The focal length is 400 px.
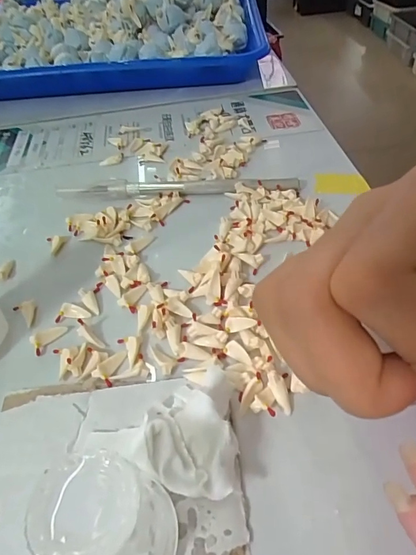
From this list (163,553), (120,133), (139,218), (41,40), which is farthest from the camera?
(41,40)

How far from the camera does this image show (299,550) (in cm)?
12.4

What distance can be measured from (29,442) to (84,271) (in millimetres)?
91

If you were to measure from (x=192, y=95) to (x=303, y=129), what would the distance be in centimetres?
10.9

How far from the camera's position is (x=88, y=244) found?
226mm

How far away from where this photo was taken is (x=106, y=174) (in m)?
0.268

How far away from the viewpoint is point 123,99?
34.7cm

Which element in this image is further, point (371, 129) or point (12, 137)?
point (371, 129)

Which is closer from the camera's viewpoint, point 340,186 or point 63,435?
point 63,435

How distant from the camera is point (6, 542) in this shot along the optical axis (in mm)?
129

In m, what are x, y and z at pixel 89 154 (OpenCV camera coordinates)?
(-0.087, -0.090, 0.292)

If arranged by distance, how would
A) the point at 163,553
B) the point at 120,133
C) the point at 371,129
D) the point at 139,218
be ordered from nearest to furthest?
the point at 163,553, the point at 139,218, the point at 120,133, the point at 371,129

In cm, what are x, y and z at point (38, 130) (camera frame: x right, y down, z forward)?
(-13.7, -11.9, 32.0)

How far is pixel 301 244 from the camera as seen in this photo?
214 mm

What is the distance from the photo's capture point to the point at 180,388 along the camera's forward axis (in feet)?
0.522

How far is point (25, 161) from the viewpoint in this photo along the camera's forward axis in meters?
0.291

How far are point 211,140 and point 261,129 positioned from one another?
4.1cm

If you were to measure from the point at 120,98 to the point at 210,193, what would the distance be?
16.7 centimetres

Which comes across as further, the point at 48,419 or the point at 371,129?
the point at 371,129

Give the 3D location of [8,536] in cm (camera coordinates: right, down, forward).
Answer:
(-6.4, 8.3, 13.0)

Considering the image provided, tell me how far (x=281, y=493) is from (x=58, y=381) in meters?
0.098

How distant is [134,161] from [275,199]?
4.27 inches

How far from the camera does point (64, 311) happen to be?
0.191 m
